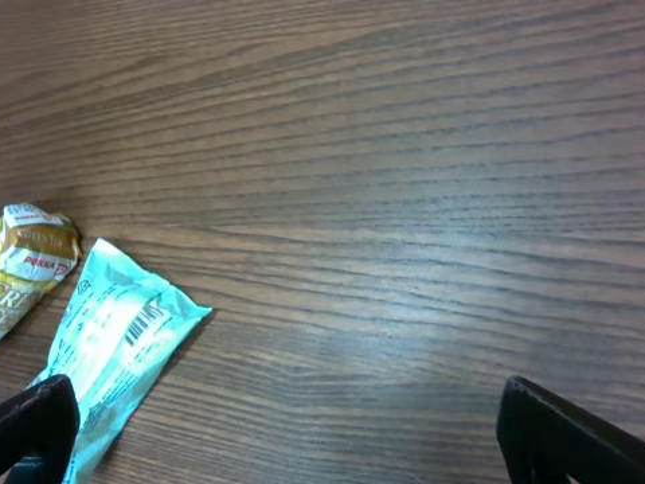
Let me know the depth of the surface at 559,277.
The z-distance from the camera to the surface at 559,277 is 208 mm.
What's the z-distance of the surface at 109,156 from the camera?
The range from the camera to the surface at 109,156 is 281 mm.
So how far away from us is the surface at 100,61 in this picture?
The distance between the lens and the surface at 100,61 is 301 mm.
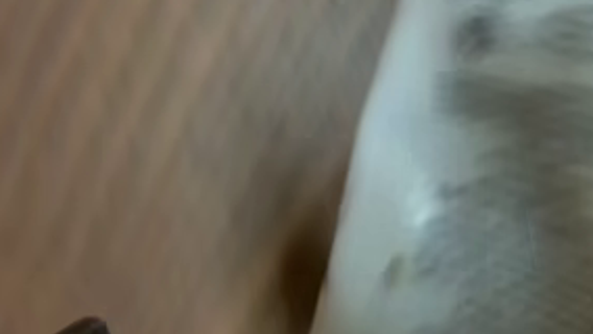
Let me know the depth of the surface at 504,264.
The z-distance from the camera to the surface at 504,264 is 109 mm.
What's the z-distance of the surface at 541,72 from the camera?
The range from the camera to the surface at 541,72 is 102 mm.
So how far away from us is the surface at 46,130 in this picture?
The distance between the lens and the surface at 46,130 is 174 mm.
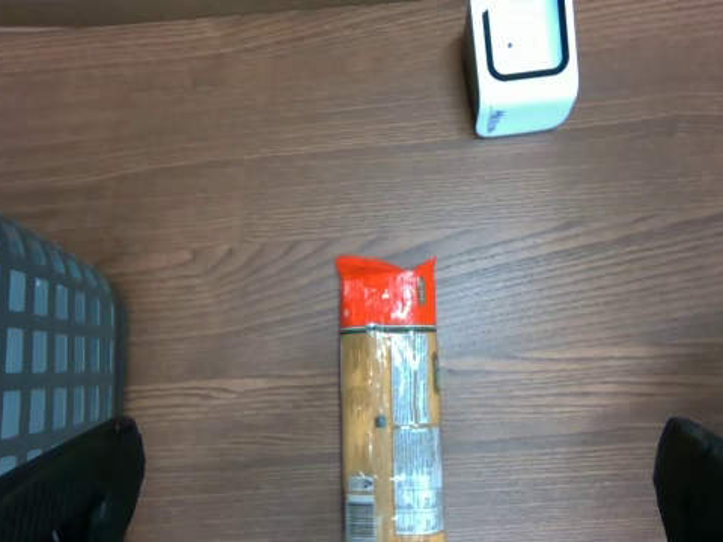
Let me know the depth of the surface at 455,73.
The z-distance from the camera to the surface at 455,73 is 499 mm.
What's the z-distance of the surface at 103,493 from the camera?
The range from the camera to the surface at 103,493 is 87 mm.
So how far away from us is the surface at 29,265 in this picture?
The distance between the lens and the surface at 29,265 is 320 mm.
